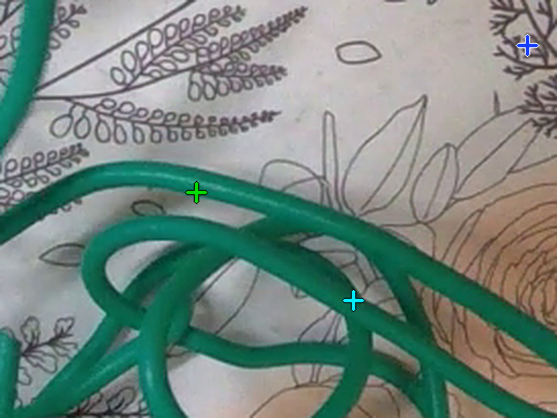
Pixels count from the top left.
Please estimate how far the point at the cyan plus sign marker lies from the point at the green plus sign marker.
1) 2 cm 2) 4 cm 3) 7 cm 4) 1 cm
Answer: 1
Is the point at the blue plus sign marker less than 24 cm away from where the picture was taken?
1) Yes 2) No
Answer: 1
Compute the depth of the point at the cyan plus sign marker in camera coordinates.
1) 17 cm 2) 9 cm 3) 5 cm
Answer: 2
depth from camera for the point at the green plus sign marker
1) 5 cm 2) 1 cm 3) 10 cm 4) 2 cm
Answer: 3
